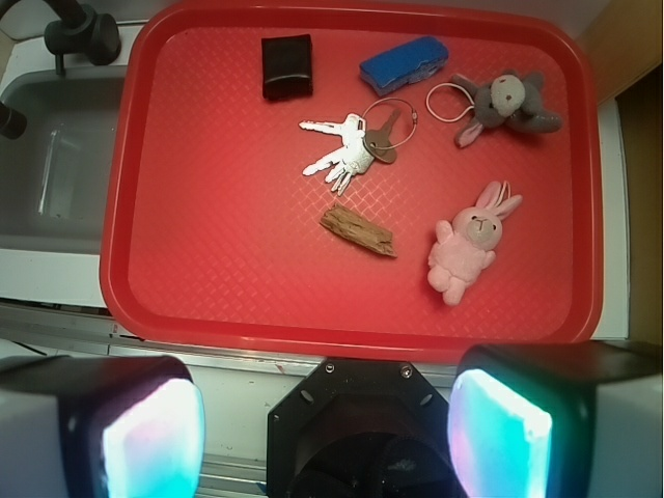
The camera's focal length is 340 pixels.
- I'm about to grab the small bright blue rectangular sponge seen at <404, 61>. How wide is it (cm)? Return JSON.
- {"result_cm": 3.4}
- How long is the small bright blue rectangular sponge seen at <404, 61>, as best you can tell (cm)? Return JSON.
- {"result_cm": 7.4}
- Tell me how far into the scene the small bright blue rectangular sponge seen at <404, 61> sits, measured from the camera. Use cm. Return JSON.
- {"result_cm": 27.7}
